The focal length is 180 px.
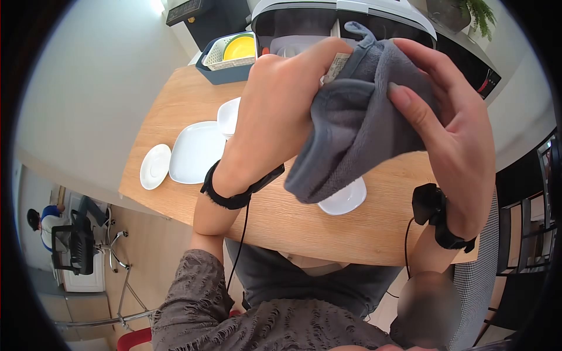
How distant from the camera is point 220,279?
0.783 feet

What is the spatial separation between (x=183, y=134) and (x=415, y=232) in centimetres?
62.2

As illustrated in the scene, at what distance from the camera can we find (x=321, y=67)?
0.097 metres

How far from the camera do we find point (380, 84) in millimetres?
94

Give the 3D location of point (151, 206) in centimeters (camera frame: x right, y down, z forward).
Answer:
(-40.1, 8.2, 41.4)

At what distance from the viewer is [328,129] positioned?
0.324 ft

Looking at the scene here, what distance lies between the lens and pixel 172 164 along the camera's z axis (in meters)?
0.410

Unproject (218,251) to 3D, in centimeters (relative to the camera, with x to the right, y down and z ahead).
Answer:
(-12.3, 13.0, 28.8)

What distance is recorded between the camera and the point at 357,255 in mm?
314

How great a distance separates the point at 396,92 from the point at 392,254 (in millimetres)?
331

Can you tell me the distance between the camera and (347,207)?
31.6cm

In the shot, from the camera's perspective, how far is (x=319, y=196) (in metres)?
0.118

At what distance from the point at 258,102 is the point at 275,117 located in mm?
17

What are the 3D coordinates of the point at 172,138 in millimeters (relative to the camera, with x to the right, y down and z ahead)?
(-362, -125, 472)

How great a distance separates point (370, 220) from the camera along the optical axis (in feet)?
1.096
